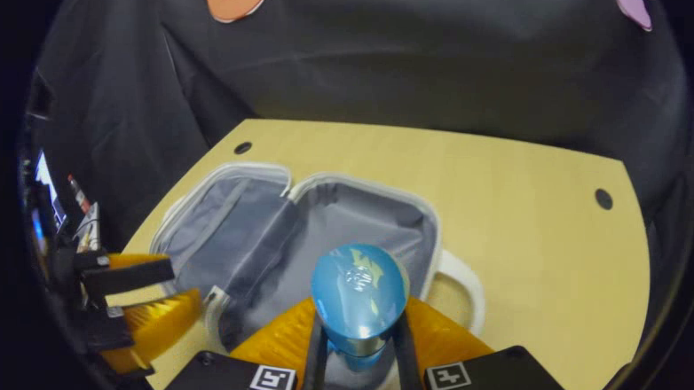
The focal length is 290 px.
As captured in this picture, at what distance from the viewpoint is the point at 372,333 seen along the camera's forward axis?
8.7cm

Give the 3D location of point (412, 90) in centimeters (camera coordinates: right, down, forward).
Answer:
(13.6, -24.8, 56.6)

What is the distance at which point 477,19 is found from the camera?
409 mm

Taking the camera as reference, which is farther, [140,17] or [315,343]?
[140,17]

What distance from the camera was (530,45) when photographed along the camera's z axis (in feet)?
1.330

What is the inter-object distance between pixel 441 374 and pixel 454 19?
1.910 feet

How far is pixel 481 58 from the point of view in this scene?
46.7 centimetres

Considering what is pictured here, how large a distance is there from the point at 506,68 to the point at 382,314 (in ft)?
1.898

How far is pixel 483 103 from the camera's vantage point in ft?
1.755

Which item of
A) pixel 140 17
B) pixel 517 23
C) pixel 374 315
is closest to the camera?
pixel 374 315

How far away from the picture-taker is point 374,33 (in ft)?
1.552

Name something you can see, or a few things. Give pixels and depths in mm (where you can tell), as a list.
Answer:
- blue bottle (358, 296): 93 mm
- counter (534, 235)

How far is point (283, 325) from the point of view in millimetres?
106

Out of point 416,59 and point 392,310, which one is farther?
point 416,59

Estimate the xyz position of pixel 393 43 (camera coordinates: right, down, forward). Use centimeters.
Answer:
(8.7, -32.6, 48.2)

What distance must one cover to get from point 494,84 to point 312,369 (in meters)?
0.607

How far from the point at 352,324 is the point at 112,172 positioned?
0.838 meters

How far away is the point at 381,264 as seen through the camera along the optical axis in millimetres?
102
